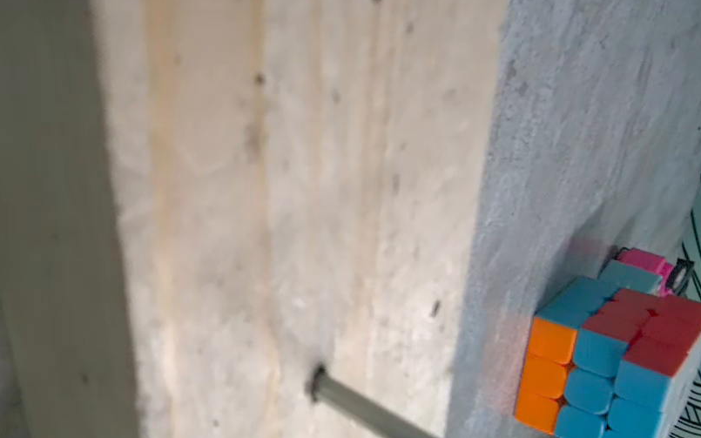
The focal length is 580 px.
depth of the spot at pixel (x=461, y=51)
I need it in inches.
3.8 inches.

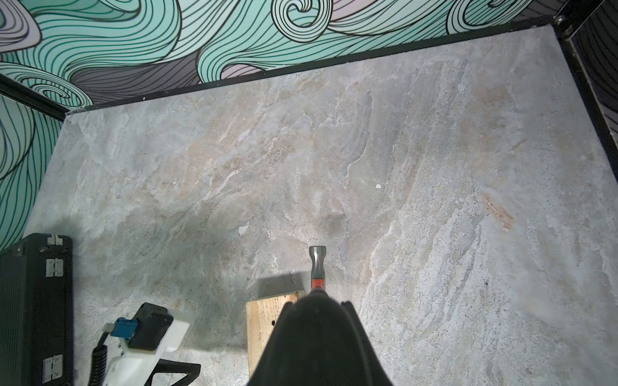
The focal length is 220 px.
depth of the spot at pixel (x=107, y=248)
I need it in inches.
17.1 inches.

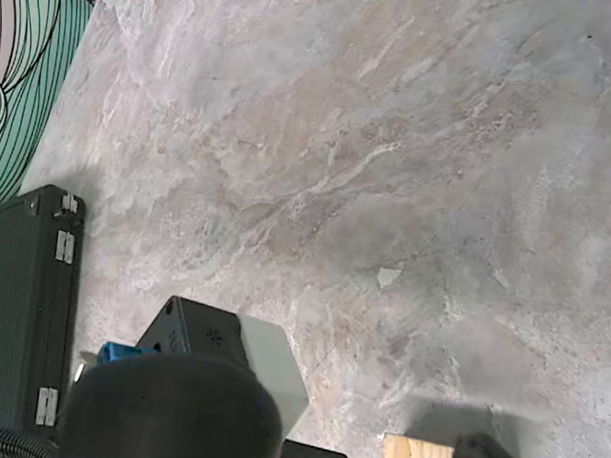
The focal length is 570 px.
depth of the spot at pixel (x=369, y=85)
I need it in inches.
22.1 inches.

